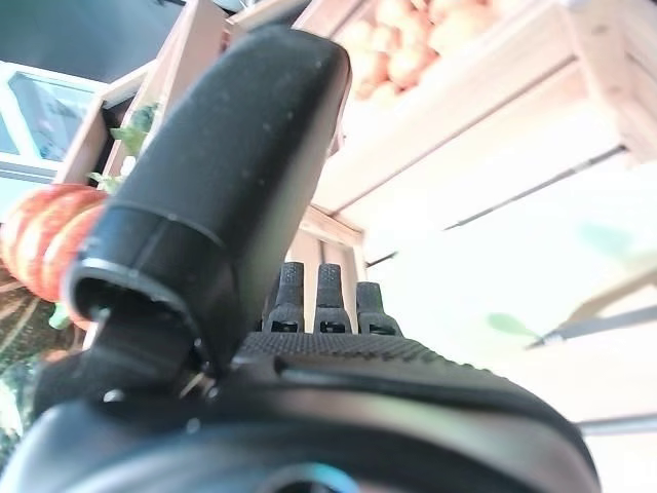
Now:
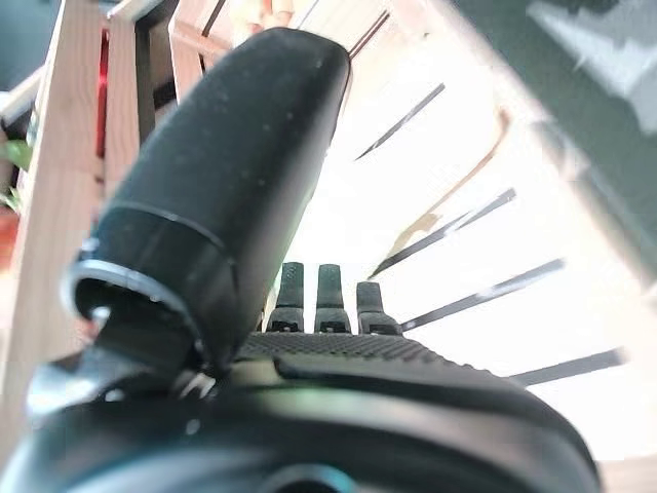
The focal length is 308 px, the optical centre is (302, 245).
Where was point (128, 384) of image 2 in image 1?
on the gripper
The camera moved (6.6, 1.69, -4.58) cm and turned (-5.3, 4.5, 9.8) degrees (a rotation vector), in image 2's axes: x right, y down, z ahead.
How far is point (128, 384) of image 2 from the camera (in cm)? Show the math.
Match in image 1: it moves with the camera, so can't triangulate
Depth by eye: about 5.1 cm
